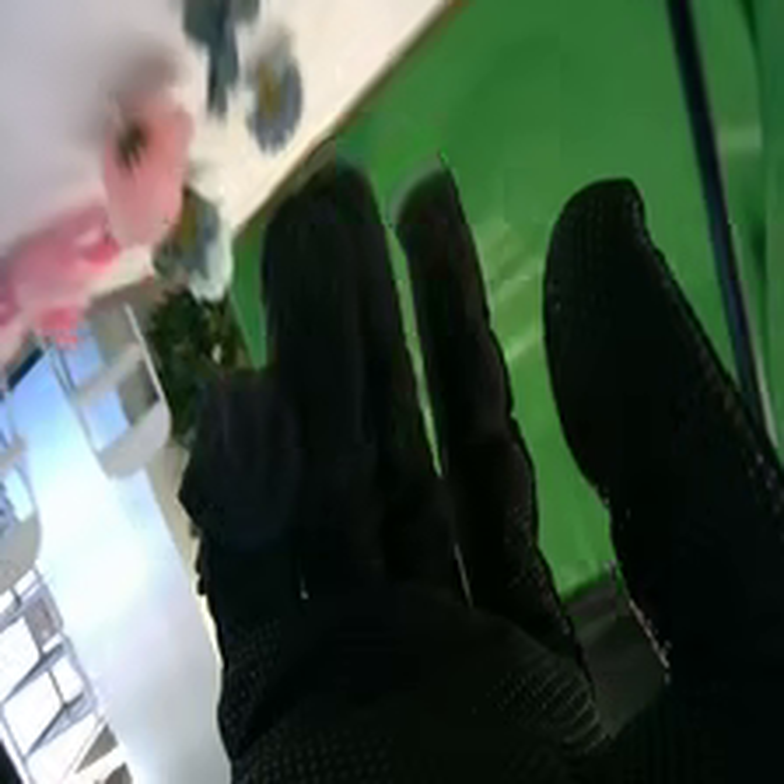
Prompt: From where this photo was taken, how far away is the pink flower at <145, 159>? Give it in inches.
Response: 7 in

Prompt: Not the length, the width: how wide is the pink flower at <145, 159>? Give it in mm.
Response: 35 mm

